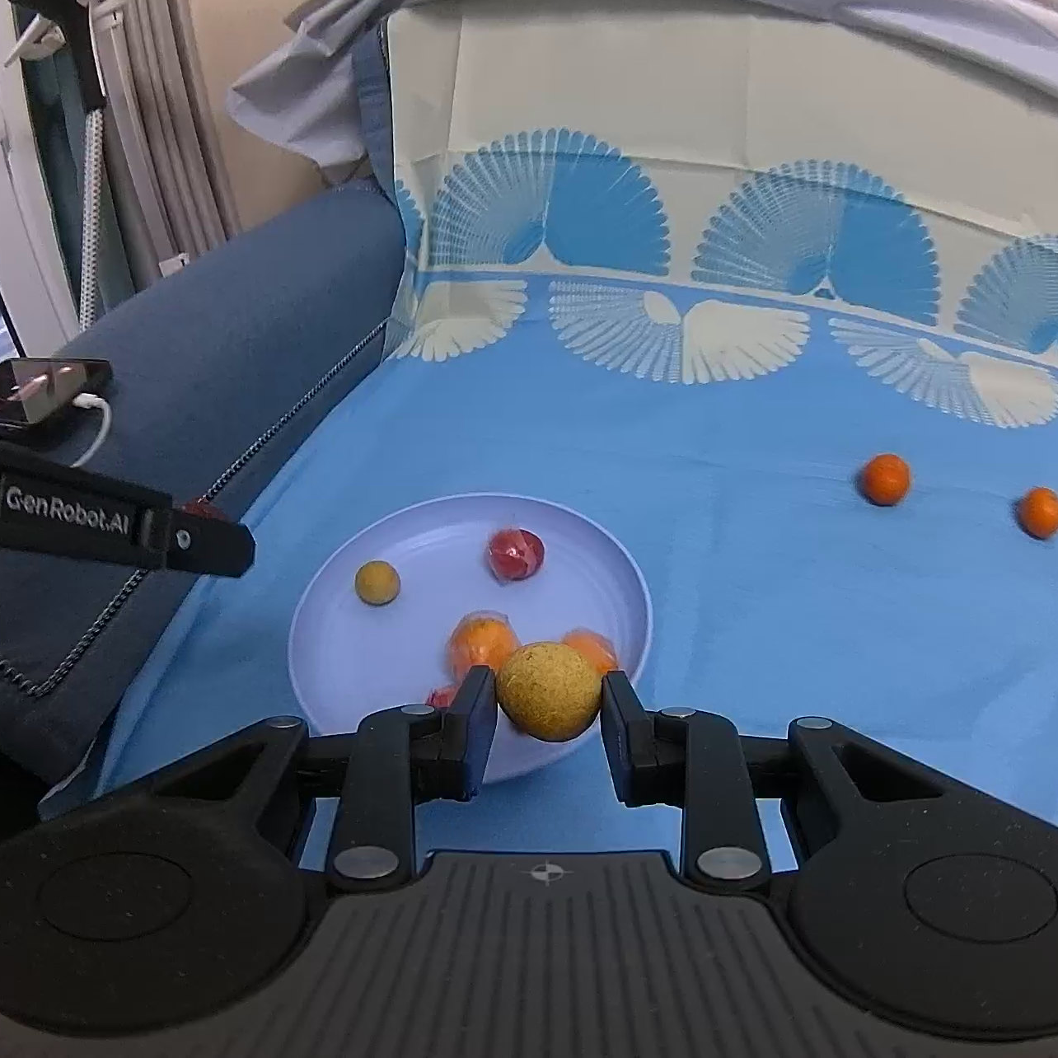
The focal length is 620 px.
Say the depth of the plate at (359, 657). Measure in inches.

13.1in

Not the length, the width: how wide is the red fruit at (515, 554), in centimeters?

3.3cm

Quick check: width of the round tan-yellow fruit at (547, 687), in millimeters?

23mm

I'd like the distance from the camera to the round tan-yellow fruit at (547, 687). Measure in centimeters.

13.0cm

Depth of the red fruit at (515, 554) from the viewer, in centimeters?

35.7cm

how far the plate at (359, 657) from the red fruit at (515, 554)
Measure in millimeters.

108mm

